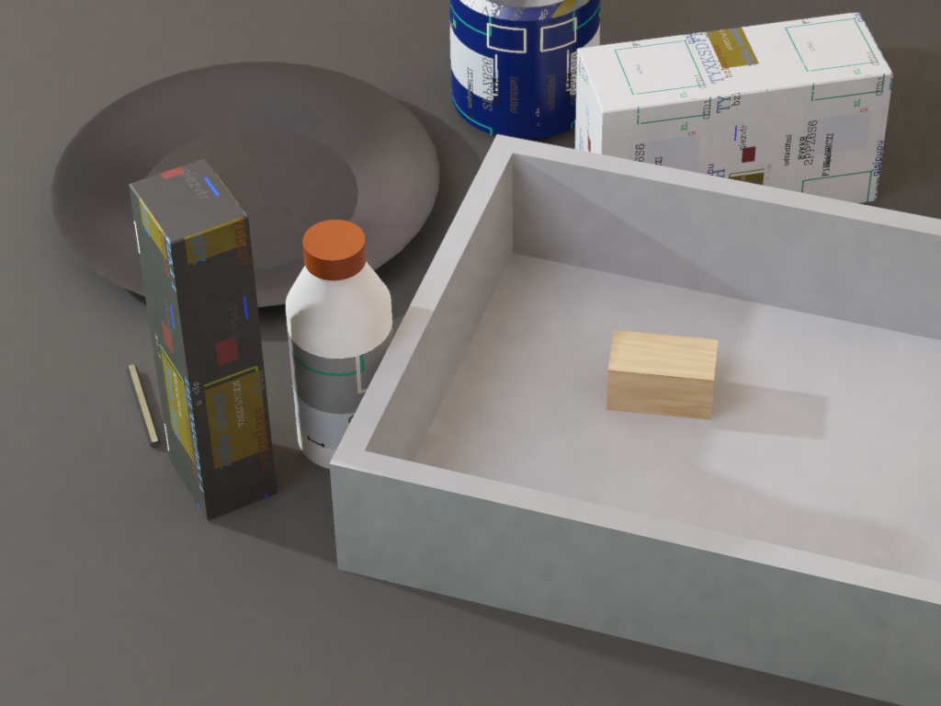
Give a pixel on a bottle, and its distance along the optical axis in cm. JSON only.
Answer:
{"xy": [334, 335], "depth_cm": 113.6}

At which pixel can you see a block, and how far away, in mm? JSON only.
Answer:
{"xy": [662, 374], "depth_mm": 1203}

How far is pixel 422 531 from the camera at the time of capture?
3.652 feet

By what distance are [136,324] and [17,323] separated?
6.6 centimetres

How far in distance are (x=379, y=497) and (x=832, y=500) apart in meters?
0.235

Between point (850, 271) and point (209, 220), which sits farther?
point (850, 271)

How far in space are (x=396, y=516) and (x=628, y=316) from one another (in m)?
0.228

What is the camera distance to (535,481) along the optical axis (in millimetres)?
1190

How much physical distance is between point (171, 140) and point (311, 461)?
276 mm

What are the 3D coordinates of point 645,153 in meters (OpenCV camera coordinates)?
(0.096, -0.110, 1.291)

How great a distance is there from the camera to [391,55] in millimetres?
1458

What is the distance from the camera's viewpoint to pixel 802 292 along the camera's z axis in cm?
126.9

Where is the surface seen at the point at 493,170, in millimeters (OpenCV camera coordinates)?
(13, -98, 1257)

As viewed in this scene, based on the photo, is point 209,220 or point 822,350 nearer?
point 209,220

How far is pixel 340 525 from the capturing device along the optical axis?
1129mm

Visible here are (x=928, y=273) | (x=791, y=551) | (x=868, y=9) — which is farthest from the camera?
(x=868, y=9)

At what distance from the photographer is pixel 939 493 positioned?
1.180 meters

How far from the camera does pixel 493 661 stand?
111.0 cm

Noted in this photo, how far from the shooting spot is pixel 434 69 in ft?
4.749
